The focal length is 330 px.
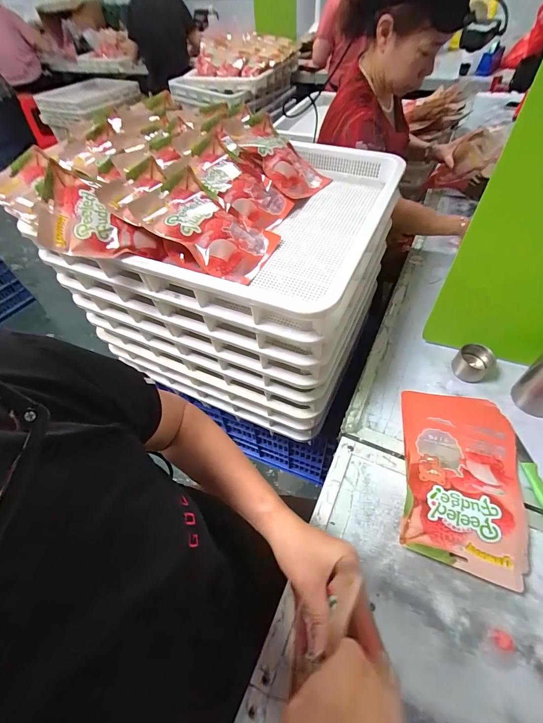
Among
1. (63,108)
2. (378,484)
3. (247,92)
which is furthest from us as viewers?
(63,108)

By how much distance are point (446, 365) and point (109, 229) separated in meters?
0.668

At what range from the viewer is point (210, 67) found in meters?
1.625

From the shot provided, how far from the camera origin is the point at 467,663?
1.304 feet

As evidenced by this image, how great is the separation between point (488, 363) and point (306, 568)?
512 mm

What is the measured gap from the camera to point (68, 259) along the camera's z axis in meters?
0.613

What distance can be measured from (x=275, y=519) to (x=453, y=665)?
293mm

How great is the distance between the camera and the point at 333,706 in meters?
0.205

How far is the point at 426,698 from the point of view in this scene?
1.244ft

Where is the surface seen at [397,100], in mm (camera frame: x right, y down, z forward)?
(302, -628, 783)

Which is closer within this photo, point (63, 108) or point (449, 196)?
point (449, 196)

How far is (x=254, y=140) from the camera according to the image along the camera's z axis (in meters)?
0.653

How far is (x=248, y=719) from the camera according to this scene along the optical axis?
0.379 meters

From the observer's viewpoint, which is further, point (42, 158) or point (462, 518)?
point (42, 158)

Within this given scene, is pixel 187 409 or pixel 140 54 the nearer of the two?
pixel 187 409

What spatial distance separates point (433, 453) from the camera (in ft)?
1.777

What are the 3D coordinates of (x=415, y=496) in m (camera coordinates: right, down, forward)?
(0.216, 0.203, 0.488)

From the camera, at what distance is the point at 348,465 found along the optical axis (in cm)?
55.8

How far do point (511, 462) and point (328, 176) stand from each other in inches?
26.34

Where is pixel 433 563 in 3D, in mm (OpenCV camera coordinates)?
(229, 287, 460)

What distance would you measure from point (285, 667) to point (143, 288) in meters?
0.585

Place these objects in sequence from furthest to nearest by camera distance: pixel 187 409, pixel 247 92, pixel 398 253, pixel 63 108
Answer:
1. pixel 63 108
2. pixel 247 92
3. pixel 398 253
4. pixel 187 409

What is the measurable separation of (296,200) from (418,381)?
432 millimetres
